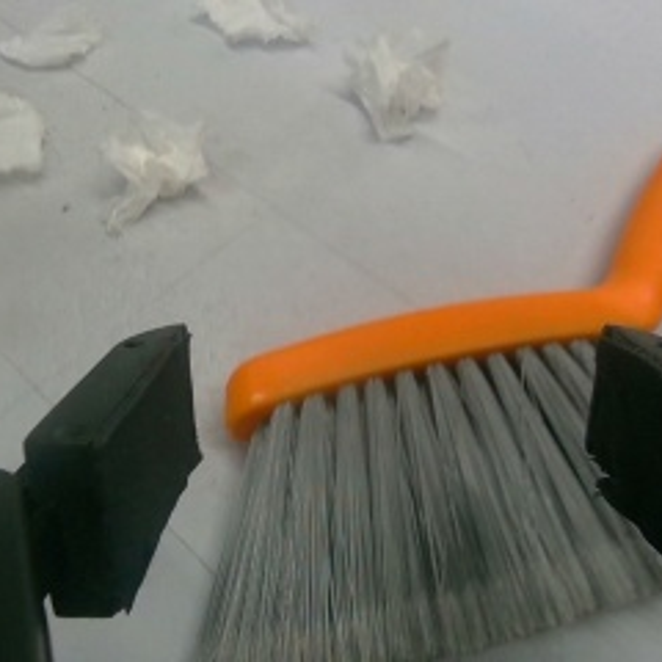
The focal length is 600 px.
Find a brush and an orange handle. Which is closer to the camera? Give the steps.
Brush: at (431, 542), depth ≈ 12.6 cm
Orange handle: at (390, 346), depth ≈ 15.1 cm
Depths: 12.6 < 15.1
Answer: brush
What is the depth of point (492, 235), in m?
0.20
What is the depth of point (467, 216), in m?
0.20
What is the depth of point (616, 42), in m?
0.26
